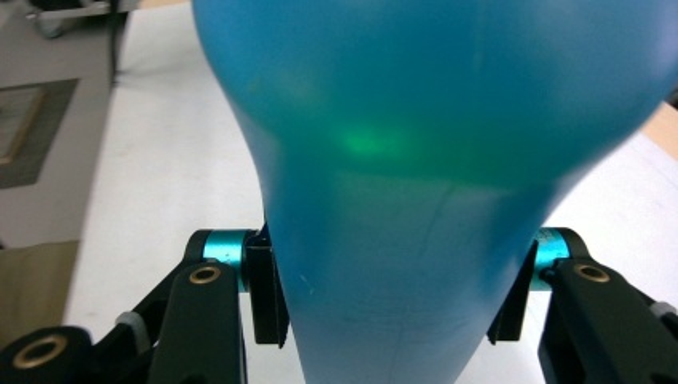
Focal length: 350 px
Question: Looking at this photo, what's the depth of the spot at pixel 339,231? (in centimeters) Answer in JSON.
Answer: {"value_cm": 5.3}

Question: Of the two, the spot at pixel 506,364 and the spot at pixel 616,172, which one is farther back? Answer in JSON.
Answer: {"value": "spot at pixel 616,172"}

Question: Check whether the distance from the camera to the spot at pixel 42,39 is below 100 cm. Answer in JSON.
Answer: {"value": false}

